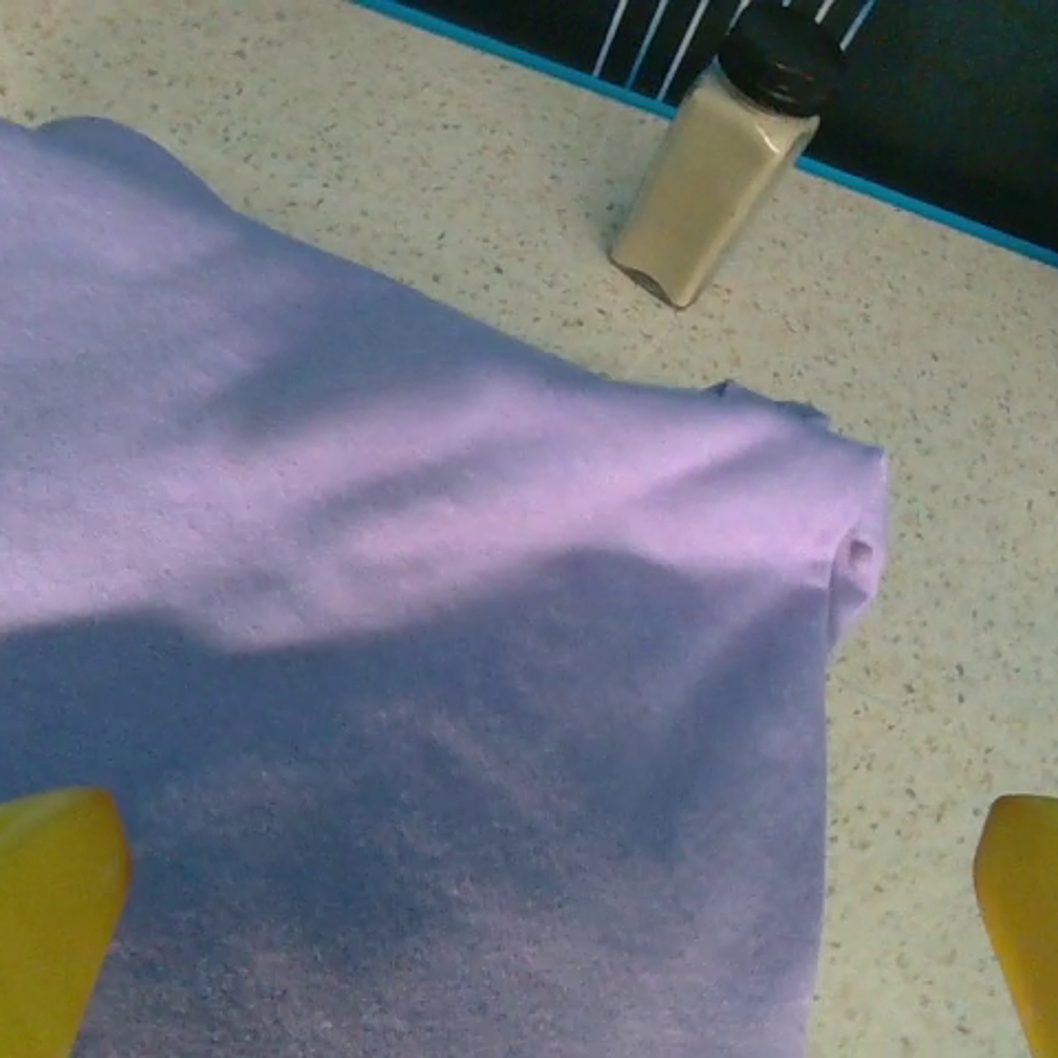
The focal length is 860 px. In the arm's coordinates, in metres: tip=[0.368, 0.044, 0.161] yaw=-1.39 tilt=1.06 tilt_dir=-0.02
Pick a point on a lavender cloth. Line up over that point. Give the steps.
Lavender cloth: pixel (430, 629)
Spot straight below the gripper: (454, 899)
Offset right in the picture ≈ -0.006 m
Offset up in the picture ≈ 0.044 m
Picture right, in the arm's axes = (cos(yaw), sin(yaw)) = (cos(-1.39), sin(-1.39)) = (0.180, -0.984)
Picture up, in the arm's axes = (-sin(yaw), cos(yaw)) = (0.984, 0.180)
Move = offset right × picture right + offset up × picture up = -0.006 × (0.180, -0.984) + 0.044 × (0.984, 0.180) = (0.042, 0.014) m
New position = tip + move = (0.368, 0.044) + (0.042, 0.014) = (0.410, 0.058) m
Distance to move = √(0.042² + 0.014²) = 0.044 m
Lined up to begin with (within 0.02 m)? 0.044 ≥ 0.02, so no
